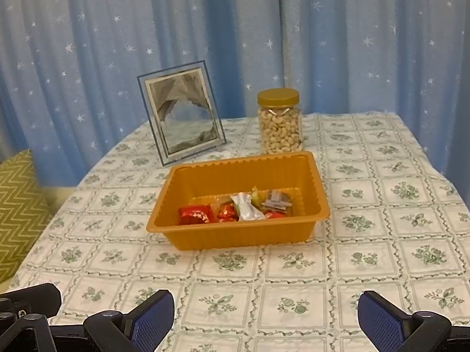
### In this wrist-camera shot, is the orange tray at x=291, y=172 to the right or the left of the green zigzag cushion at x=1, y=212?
right

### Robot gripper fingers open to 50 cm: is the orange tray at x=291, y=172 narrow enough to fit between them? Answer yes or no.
Yes.

